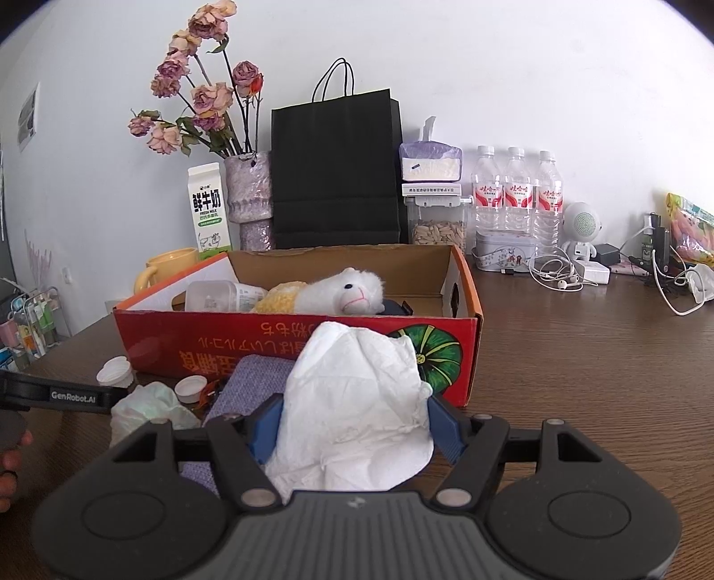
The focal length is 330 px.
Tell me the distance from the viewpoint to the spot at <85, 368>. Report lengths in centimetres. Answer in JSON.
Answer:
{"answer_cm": 29.9}
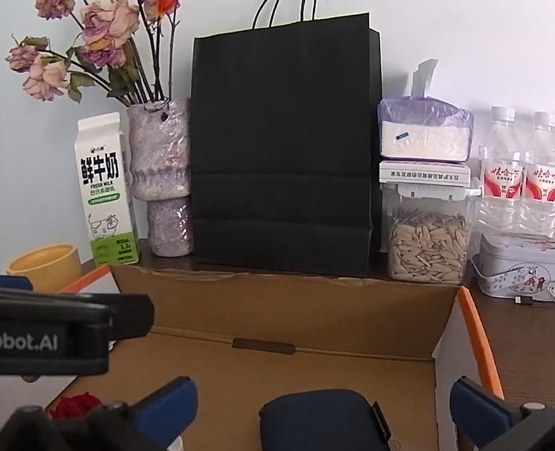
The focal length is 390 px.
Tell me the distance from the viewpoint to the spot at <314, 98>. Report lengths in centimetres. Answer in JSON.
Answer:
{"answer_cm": 45.0}
